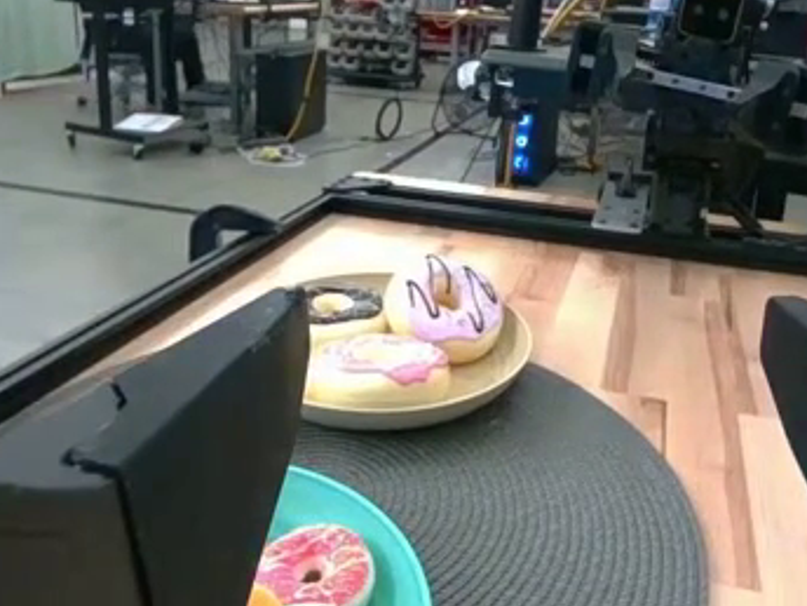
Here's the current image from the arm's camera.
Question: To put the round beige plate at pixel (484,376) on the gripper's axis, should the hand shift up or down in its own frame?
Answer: It's down in the gripper's frame.

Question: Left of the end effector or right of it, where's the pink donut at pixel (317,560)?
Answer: Easy: left.

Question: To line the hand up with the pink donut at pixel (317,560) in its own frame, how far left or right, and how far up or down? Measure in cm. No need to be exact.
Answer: You'd move 7 cm to the left and 17 cm down.

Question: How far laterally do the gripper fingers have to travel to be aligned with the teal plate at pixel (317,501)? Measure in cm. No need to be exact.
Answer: 8 cm to the left, more or less.

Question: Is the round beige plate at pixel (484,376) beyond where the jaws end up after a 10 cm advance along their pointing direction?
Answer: yes

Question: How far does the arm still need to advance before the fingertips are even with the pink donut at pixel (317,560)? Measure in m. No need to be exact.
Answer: Approximately 0.12 m.

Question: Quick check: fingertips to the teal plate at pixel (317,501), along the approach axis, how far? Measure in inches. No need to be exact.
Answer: Approximately 6 in.

